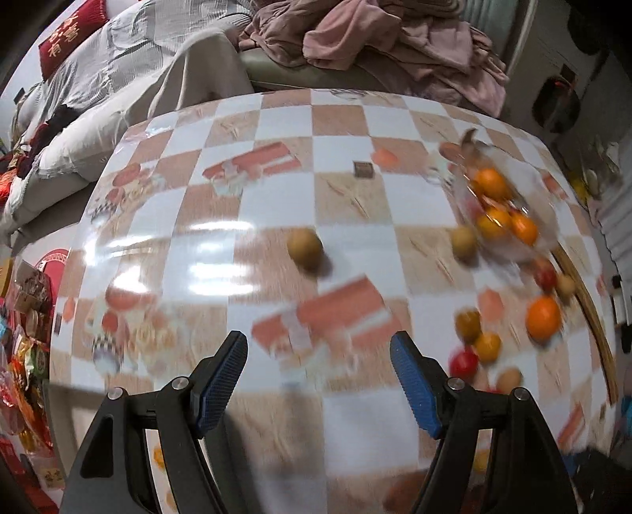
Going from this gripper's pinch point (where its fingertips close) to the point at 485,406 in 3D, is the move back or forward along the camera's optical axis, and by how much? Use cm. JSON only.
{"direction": "back", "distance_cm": 7.3}

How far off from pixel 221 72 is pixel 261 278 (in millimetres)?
753

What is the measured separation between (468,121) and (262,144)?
29.5 cm

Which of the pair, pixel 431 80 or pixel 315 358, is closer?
pixel 315 358

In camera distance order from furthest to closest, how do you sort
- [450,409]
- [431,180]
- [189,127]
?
[189,127] → [431,180] → [450,409]

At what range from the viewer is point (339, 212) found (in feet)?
0.653

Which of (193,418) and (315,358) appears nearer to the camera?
(193,418)

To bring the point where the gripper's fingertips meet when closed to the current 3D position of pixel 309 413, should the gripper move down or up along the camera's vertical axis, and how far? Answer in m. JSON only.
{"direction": "down", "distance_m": 0.059}

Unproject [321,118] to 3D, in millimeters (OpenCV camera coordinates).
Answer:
(3, -180, 251)

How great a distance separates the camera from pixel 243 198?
0.206 meters

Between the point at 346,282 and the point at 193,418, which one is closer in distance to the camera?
the point at 193,418

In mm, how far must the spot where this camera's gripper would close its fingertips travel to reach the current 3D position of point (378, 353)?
52

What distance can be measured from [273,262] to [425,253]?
0.397 feet

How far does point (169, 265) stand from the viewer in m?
0.180

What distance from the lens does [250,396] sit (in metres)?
0.143

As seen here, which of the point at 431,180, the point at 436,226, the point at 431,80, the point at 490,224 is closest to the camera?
the point at 490,224

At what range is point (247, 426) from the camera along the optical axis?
13.5 cm

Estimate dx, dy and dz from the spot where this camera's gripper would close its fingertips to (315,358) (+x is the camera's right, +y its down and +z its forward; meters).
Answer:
(-0.002, 0.023, 0.024)

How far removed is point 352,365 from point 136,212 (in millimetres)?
261

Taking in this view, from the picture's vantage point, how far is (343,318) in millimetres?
165

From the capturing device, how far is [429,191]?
0.211m

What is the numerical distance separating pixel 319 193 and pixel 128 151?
12.27 inches

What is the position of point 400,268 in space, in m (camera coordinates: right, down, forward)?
(0.062, -0.001, 0.179)

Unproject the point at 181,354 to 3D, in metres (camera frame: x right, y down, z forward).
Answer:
(-0.101, 0.062, 0.152)

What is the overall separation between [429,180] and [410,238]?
79 millimetres

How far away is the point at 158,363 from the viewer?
0.149m

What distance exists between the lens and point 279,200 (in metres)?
0.204
